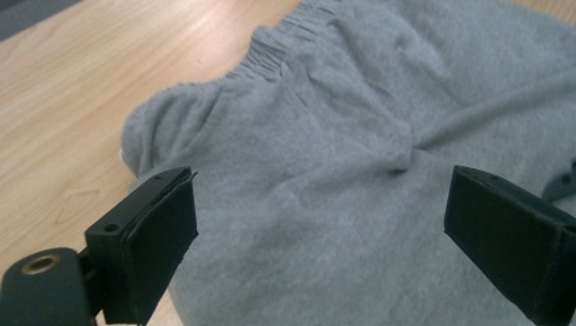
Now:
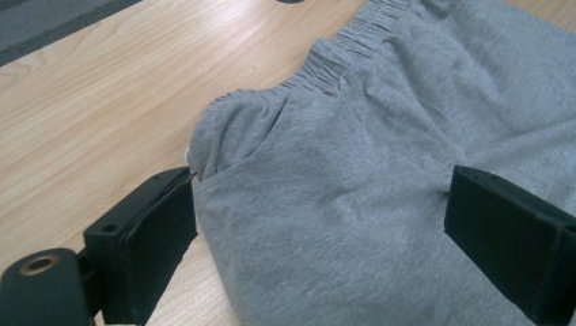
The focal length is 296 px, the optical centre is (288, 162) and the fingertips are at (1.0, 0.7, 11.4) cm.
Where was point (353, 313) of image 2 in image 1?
[296, 300]
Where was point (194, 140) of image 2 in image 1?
[125, 137]
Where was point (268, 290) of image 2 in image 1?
[206, 284]
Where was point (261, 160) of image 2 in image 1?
[198, 153]
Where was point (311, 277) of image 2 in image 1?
[250, 267]
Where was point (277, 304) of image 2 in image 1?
[216, 298]
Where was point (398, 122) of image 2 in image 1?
[343, 104]
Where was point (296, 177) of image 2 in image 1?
[238, 167]
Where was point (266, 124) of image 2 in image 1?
[201, 114]
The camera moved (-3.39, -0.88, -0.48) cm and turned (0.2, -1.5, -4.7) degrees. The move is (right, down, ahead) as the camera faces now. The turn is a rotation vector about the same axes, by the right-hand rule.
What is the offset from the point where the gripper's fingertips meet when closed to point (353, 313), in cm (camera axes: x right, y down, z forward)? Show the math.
Match in image 1: (296, 300)
Lens distortion: small
Without the rotation = (296, 300) rotated by (-0.2, 1.5, 4.7) degrees = (292, 302)
Parallax in x = 292 - 353 = -61 px
Pixels from centre = 292 - 288 = 4 px
Depth = (focal length * move right - pixels from centre * move ahead) / parallax = (296 * (-3.39) - 4 * (-0.48)) / (-61) = (-1003.44 - (-1.92)) / (-61) = -1001.52 / (-61) = 16.4 cm
Right of the camera = (x - centre x) * depth / focal length = (353 - 288) * 16.4 / 296 = 3.6 cm
Down from the camera = (y - centre y) * depth / focal length = (313 - 162) * 16.4 / 296 = 8.4 cm
Offset = (right, down, depth) - fingertips = (3.6, 8.4, 16.4) - (1.0, 0.7, 11.4) = (2.6, 7.7, 5.0) cm
Between the fingers? no
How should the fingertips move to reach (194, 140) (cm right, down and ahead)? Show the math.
Match in image 1: (125, 137)
Lens distortion: small
Without the rotation = (125, 137) rotated by (-0.2, 1.5, 4.7) degrees = (138, 126)
Parallax in x = 138 - 194 = -56 px
Pixels from centre = 138 - 288 = -150 px
Depth = (focal length * move right - pixels from centre * move ahead) / parallax = (296 * (-3.39) - (-150) * (-0.48)) / (-56) = (-1003.44 - 72) / (-56) = -1075.44 / (-56) = 19.2 cm
Right of the camera = (x - centre x) * depth / focal length = (194 - 288) * 19.2 / 296 = -6.1 cm
Down from the camera = (y - centre y) * depth / focal length = (140 - 162) * 19.2 / 296 = -1.4 cm
Offset = (right, down, depth) - fingertips = (-6.1, -1.4, 19.2) - (1.0, 0.7, 11.4) = (-7.1, -2.1, 7.8) cm
Between the fingers? no
